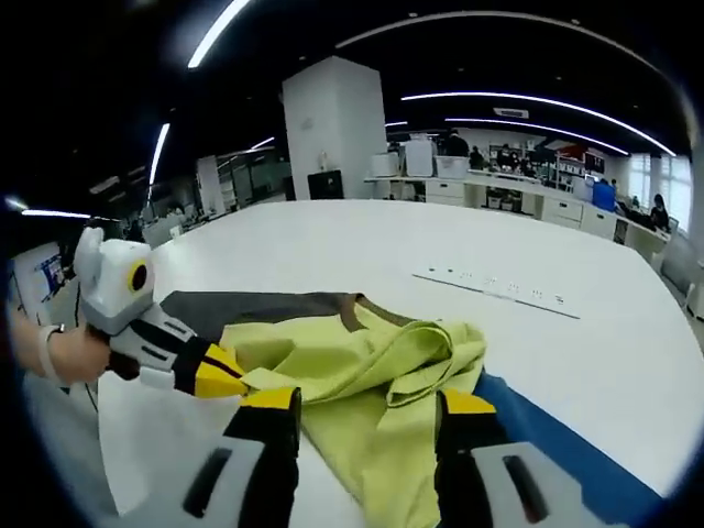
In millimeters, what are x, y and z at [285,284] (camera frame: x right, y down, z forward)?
(-139, 4, 399)

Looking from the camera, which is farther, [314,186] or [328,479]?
[314,186]

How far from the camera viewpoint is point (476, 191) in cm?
231.6

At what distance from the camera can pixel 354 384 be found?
0.530 feet

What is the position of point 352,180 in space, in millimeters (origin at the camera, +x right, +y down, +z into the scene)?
(-127, -1204, 2581)

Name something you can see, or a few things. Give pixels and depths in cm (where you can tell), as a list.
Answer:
- blue template [560,435]
- thin white strip [495,292]: 30.7 cm
- garment [364,363]

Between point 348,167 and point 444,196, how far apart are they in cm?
119.8

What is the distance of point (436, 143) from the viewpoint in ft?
6.65

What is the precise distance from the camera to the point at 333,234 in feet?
1.99

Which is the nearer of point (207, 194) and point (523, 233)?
point (523, 233)

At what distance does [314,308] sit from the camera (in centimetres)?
31.2

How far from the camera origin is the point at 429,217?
673mm

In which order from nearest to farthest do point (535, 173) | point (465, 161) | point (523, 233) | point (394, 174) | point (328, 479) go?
point (328, 479), point (523, 233), point (465, 161), point (394, 174), point (535, 173)

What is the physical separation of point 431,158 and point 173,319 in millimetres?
2368

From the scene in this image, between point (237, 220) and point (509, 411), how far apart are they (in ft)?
4.32

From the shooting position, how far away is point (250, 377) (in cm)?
16.8

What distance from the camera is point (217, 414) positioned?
17.2 cm

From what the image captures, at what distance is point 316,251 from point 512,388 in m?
0.46
